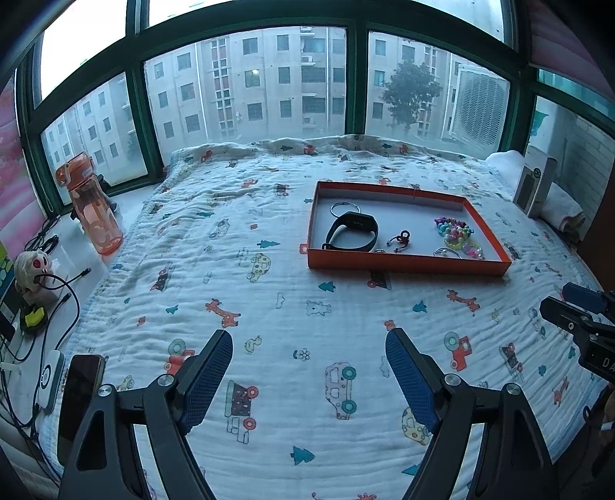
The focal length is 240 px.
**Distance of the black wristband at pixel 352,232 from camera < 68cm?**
Yes

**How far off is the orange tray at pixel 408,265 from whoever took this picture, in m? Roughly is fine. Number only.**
0.27

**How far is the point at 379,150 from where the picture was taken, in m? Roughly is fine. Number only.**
0.57

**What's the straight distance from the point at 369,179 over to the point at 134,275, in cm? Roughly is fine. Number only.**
49

